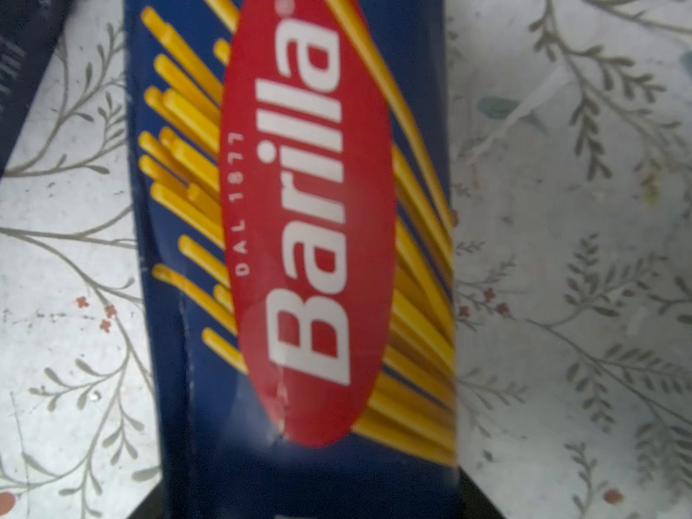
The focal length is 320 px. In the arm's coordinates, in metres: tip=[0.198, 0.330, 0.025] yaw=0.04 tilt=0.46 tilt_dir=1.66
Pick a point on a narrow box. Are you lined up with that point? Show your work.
Narrow box: pixel (297, 247)
Spot straight below the gripper: (315, 434)
Error right in the picture ~ -0.002 m
Error up in the picture ~ 0.056 m
Picture right, in the arm's axes = (cos(yaw), sin(yaw)) = (cos(0.04), sin(0.04)) = (0.999, 0.040)
Picture up, in the arm's axes = (-sin(yaw), cos(yaw)) = (-0.040, 0.999)
Move = error right * picture right + error up * picture up = -0.002 * (0.999, 0.040) + 0.056 * (-0.040, 0.999) = (-0.004, 0.056) m
Target = tip + move = (0.198, 0.330) + (-0.004, 0.056) = (0.194, 0.386) m
Distance to move = sqrt((-0.004)**2 + 0.056**2) = 0.056 m
Lined up (within 0.02 m)? 0.056 >= 0.02, so no
